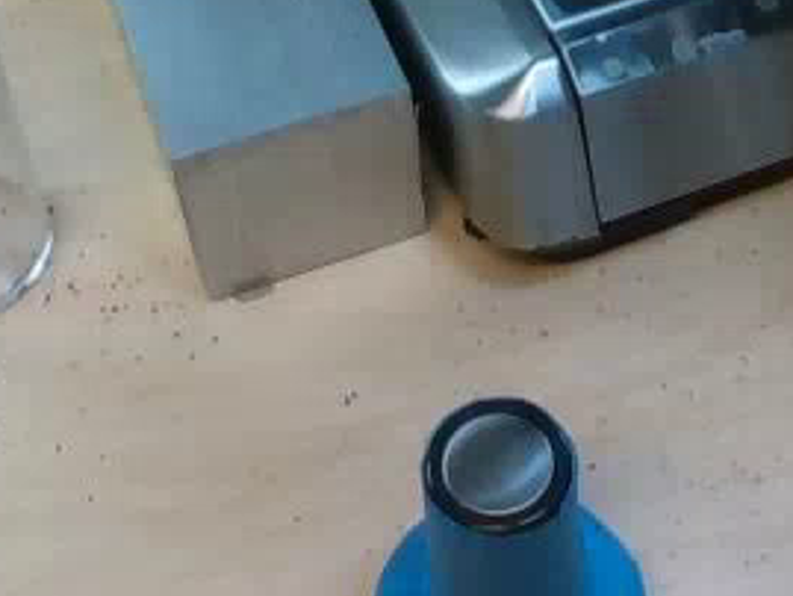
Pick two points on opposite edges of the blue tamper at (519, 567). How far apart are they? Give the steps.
True span ~ 4.6 cm
Edge pixels: (387, 567), (635, 567)
Apparent span = 635 - 387 = 248 px
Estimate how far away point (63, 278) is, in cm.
39.4
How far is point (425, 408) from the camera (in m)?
0.369
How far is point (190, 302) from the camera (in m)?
0.388
